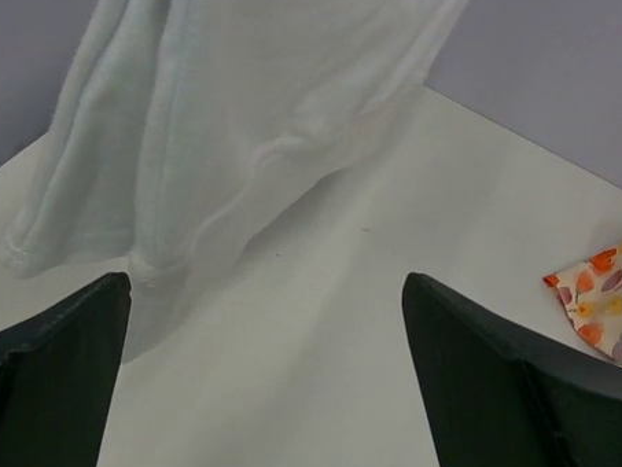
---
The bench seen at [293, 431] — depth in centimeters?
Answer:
48.4 cm
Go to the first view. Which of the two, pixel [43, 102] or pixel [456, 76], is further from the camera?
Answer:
pixel [456, 76]
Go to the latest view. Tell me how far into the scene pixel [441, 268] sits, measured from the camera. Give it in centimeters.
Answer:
60.8 cm
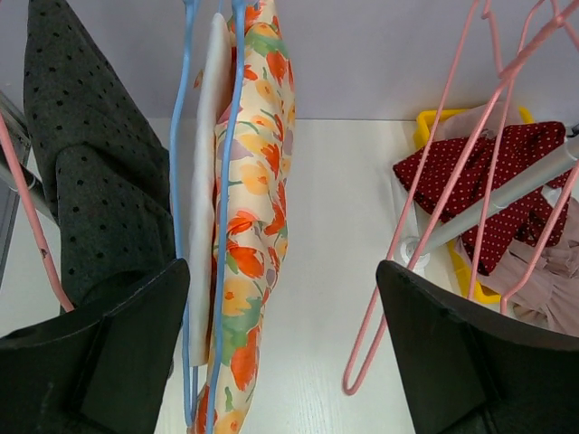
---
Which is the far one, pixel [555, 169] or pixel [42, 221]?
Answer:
pixel [42, 221]
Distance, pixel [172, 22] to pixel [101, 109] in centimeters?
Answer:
23.6 cm
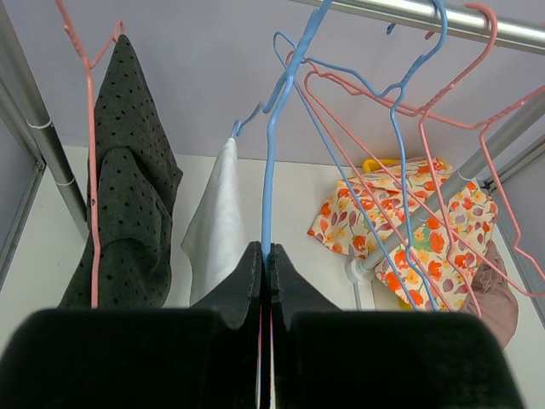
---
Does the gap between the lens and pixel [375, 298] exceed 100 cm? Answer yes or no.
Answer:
no
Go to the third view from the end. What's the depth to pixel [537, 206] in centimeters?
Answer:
68.2 cm
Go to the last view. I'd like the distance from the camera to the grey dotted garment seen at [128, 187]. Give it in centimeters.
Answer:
34.8 cm
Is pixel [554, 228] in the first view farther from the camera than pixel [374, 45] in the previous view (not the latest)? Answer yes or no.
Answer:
yes
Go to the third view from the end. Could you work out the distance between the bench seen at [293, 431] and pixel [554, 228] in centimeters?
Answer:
40.1 cm
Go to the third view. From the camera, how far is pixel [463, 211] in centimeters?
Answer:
72.6 cm
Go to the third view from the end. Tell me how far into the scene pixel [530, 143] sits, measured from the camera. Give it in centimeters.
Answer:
74.3 cm
